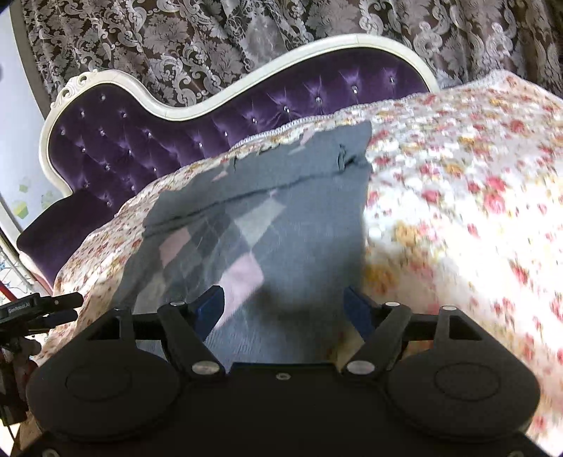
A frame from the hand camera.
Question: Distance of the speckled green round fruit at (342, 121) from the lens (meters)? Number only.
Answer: No speckled green round fruit in this image

Question: what is distance of pixel (253, 346) to the camera
(in meters) Number only.
Answer: 0.167

Question: Which is further off, pixel (384, 65) or the floral bedspread at (457, 211)?
Answer: pixel (384, 65)

